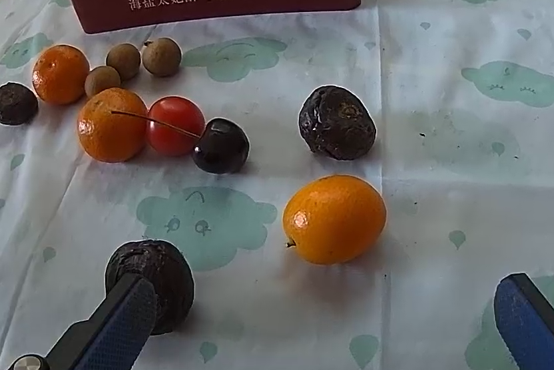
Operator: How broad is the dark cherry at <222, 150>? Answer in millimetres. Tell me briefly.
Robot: The dark cherry at <222, 150> is approximately 25 millimetres in width.
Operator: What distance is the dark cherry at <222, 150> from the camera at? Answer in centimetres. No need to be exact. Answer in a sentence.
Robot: From the viewpoint of this photo, the dark cherry at <222, 150> is 19 centimetres away.
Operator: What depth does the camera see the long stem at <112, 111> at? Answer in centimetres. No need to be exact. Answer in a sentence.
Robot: Relative to the camera, the long stem at <112, 111> sits at a depth of 19 centimetres.
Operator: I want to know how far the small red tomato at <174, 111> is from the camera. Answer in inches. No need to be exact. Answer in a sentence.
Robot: The distance between the lens and the small red tomato at <174, 111> is 8 inches.
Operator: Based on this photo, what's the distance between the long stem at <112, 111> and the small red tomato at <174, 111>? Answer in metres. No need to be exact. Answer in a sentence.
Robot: The distance of the long stem at <112, 111> from the small red tomato at <174, 111> is about 0.03 metres.
